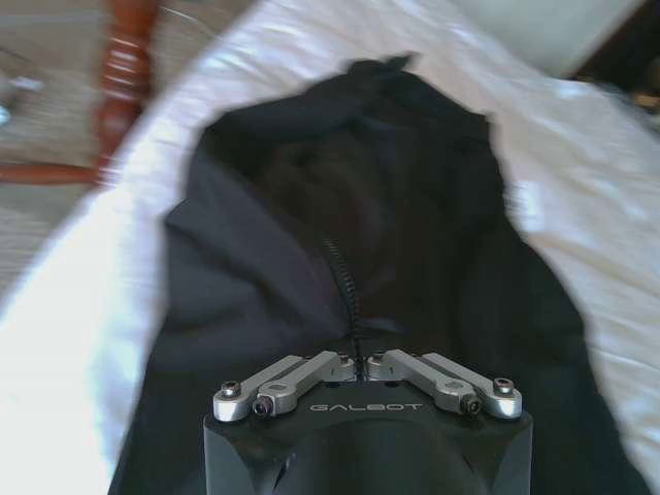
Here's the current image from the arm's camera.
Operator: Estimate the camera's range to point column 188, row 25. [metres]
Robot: approximately 1.787 metres
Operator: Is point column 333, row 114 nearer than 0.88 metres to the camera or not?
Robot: yes
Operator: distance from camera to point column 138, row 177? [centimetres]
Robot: approximately 39.3 centimetres
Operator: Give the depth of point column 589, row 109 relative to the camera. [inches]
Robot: approximately 59.7 inches
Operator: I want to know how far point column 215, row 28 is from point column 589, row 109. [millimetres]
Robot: approximately 1635 millimetres
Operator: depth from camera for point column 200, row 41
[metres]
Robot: approximately 1.758 metres
